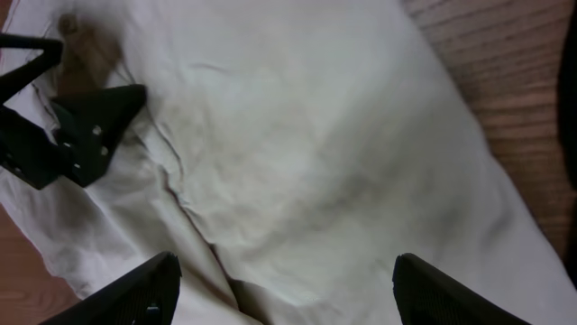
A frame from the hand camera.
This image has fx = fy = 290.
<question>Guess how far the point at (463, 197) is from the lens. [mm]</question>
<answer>Looks like 186 mm.</answer>
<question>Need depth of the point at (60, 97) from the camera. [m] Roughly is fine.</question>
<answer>0.19 m or so.</answer>
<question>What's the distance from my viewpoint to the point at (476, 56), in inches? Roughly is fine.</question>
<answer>The camera is 7 in from the point at (476, 56).</answer>
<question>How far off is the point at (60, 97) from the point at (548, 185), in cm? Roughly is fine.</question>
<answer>Around 31 cm.</answer>
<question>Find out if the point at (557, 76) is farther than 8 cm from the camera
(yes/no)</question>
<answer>yes</answer>
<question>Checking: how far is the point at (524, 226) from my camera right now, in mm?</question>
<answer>Around 181 mm.</answer>
